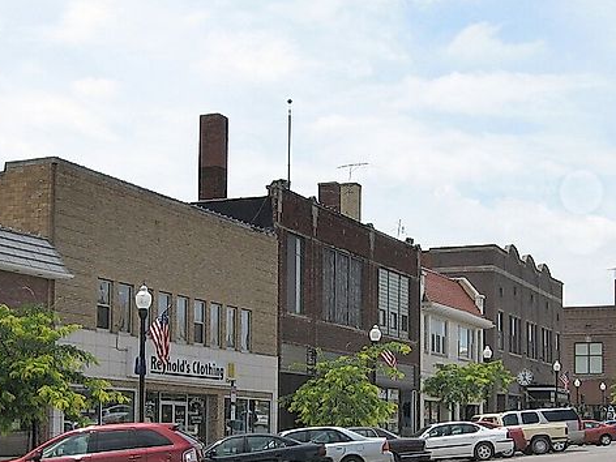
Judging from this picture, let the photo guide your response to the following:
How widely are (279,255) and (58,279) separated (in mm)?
14528

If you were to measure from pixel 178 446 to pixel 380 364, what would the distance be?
24927 mm

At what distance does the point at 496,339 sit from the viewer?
251 feet

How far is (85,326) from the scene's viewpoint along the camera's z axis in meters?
34.5

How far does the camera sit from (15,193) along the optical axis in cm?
3384

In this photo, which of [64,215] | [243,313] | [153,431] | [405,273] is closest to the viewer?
[153,431]

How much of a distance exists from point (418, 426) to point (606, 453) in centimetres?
1024

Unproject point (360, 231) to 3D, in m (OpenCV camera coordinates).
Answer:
(2.15, 0.03, 54.43)

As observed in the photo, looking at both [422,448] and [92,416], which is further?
[422,448]

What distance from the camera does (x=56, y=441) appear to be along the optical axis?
943 inches

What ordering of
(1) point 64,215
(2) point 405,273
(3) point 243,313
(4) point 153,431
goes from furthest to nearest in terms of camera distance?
(2) point 405,273, (3) point 243,313, (1) point 64,215, (4) point 153,431

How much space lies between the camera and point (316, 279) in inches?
1969

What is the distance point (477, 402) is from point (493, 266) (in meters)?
13.5

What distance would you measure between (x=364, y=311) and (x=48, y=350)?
28560mm

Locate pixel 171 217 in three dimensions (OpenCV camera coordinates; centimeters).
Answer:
(-401, -40, 3909)

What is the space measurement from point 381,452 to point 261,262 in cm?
1117

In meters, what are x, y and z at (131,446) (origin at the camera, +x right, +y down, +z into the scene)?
(-3.23, 3.94, 24.15)

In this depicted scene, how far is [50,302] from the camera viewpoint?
33.0 meters

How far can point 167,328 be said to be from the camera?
34877mm

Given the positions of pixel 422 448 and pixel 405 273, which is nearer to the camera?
pixel 422 448

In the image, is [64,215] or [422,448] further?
[422,448]

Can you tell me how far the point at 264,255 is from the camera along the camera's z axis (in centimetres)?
4534

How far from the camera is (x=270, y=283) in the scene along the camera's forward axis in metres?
45.8
